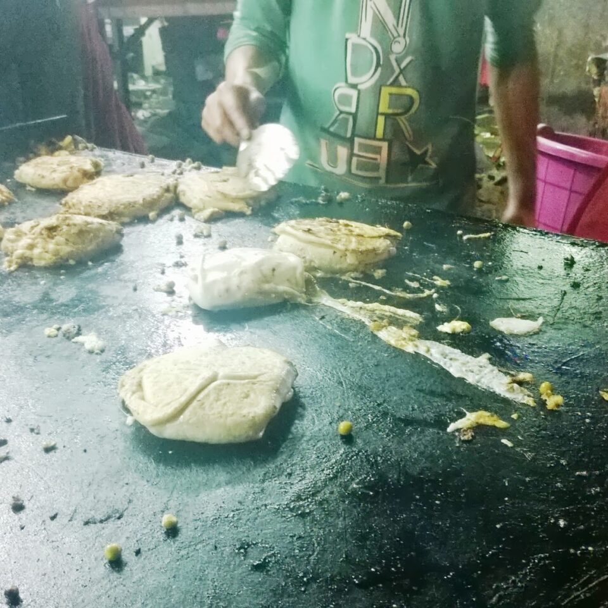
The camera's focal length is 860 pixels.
the raw dough patty at 208,392 len:
12.5 centimetres
the raw dough patty at 208,392 depth from viewpoint:
63.5 centimetres
